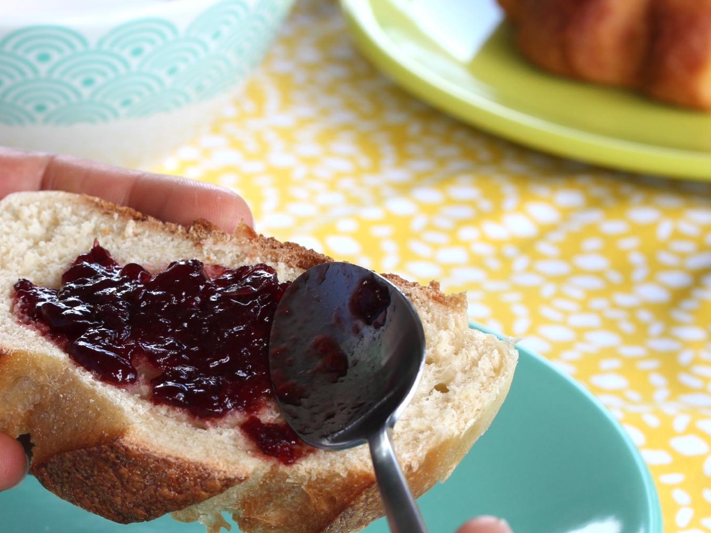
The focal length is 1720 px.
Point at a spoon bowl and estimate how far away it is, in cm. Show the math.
Location: (344, 354)
Endpoints: (335, 447), (352, 265)
Apparent size = sqrt((352 - 335)^2 + (447 - 265)^2) = 183 px
Real size ≈ 3.7 cm
Distance from the camera = focal length * real size / apparent size = 1720 * 3.7 / 183 = 34.8 cm
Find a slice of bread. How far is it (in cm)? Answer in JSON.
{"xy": [166, 439], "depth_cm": 34.5}
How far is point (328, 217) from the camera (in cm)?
47.2
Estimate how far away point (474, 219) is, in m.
0.48
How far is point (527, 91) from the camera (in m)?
0.52
